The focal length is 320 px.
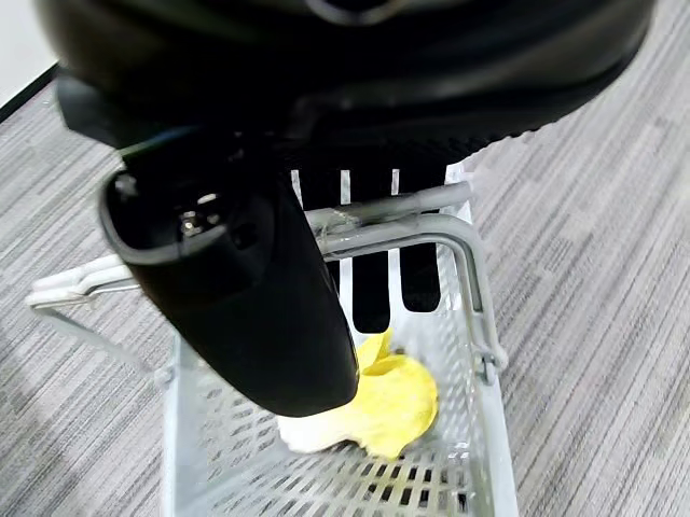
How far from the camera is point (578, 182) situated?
703mm

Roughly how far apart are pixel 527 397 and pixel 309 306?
2.037ft

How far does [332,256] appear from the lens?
98 millimetres

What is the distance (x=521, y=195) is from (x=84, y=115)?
0.815 metres

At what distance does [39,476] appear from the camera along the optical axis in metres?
0.733

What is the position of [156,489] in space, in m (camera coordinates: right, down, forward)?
(-0.377, 0.446, 0.654)

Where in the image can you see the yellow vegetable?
(371,404)

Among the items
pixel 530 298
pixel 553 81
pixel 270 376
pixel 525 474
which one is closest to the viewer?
pixel 553 81

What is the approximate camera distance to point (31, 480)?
0.733m

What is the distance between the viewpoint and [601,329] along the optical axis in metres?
0.569

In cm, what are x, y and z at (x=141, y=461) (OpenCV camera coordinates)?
(-42.8, 40.9, 68.8)

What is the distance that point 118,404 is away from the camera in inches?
29.95

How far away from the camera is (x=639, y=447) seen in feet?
1.597

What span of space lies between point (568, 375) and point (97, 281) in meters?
0.661

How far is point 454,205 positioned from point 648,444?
25.38 inches

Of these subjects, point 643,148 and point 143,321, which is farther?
point 143,321

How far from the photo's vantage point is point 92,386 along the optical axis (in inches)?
31.56

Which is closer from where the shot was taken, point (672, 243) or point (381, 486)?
point (381, 486)
